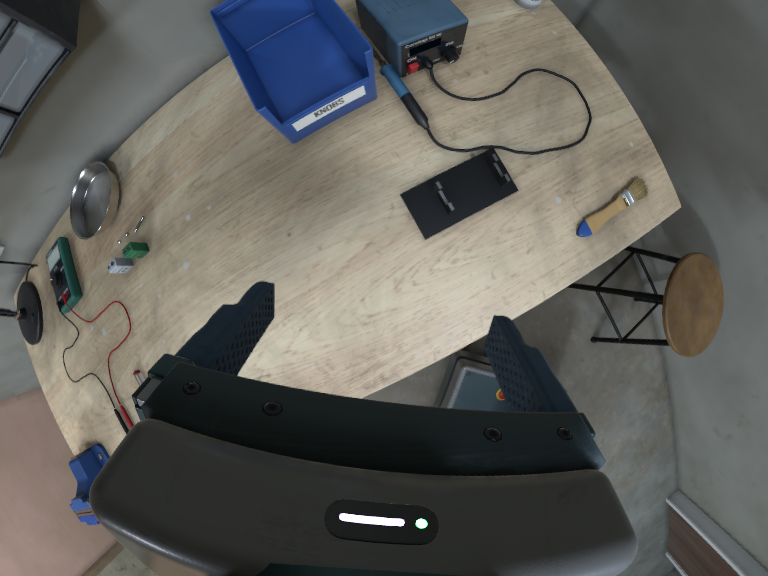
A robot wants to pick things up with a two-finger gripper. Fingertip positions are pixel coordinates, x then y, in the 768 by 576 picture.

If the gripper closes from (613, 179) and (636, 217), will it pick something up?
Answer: Yes

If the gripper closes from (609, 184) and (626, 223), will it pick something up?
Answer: Yes

